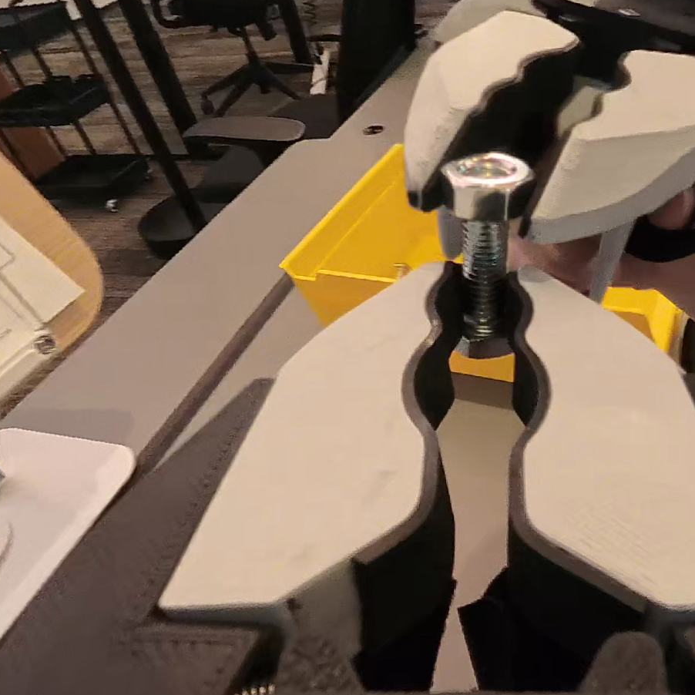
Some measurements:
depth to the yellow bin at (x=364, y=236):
58 centimetres.
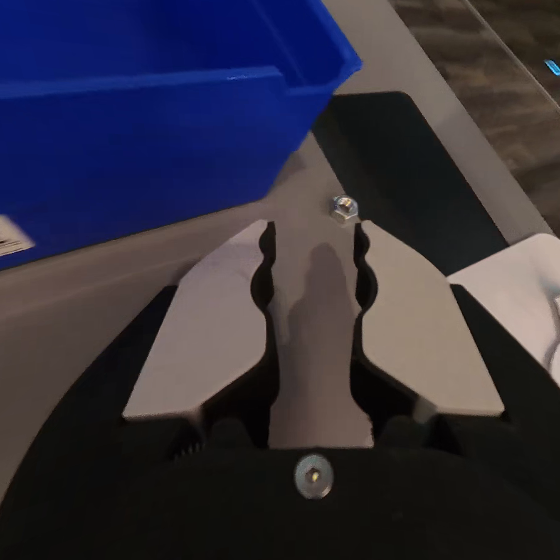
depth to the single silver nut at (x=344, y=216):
21 centimetres.
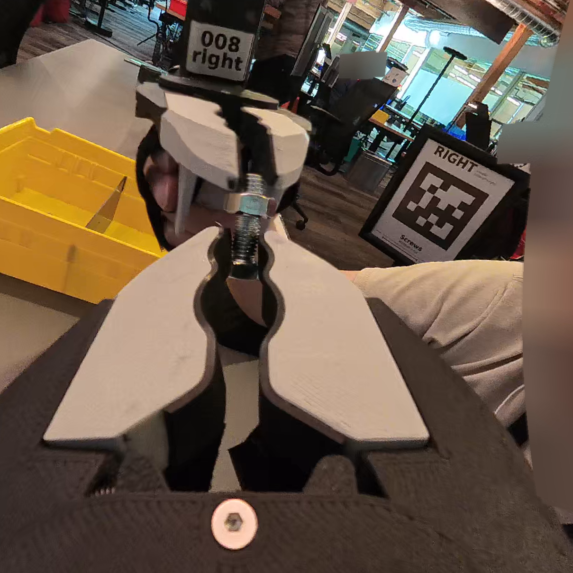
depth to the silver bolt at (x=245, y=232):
13 centimetres.
